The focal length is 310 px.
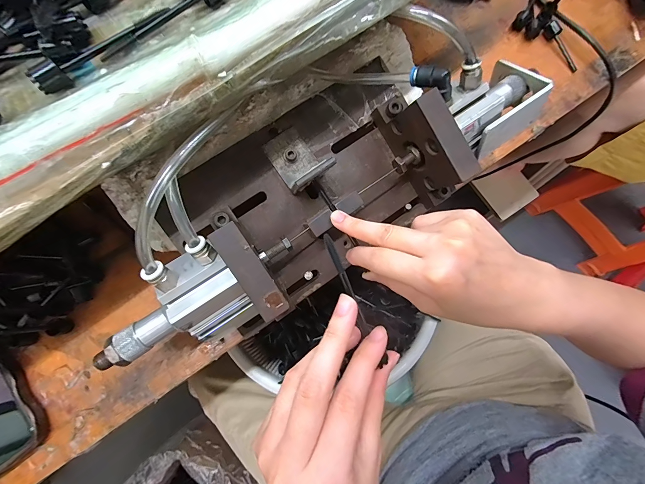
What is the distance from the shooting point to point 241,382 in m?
0.45

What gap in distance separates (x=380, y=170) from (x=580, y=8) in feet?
1.17

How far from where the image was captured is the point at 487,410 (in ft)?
1.11

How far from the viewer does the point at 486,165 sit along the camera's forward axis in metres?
0.34

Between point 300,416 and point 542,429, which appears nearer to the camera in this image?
point 300,416

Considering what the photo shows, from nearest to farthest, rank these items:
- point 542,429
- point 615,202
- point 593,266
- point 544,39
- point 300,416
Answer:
1. point 300,416
2. point 542,429
3. point 544,39
4. point 593,266
5. point 615,202

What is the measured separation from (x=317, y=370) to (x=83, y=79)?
21.6 centimetres

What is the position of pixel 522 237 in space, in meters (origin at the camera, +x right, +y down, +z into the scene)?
(0.748, -0.017, 1.146)

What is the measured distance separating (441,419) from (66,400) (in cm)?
37.6

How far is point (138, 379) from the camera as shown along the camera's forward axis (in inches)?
11.08

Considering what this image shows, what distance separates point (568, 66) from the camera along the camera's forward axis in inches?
14.19

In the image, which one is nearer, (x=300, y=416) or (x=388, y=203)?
(x=300, y=416)

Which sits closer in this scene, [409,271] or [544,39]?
[409,271]

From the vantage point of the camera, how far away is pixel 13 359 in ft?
0.90

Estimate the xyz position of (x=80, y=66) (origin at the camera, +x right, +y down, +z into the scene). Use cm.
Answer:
(-14.7, -10.6, 18.6)

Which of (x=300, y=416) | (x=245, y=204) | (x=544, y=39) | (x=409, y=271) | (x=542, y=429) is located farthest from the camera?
(x=544, y=39)

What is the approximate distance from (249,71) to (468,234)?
169mm

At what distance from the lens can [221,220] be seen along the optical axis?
0.24m

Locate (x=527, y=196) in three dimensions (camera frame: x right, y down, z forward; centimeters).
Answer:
(60.3, -13.4, 90.4)

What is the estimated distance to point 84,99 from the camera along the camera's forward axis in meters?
0.16

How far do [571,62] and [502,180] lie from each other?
1.903 feet

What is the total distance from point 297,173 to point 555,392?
1.325 ft

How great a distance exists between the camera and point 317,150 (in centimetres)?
27.7
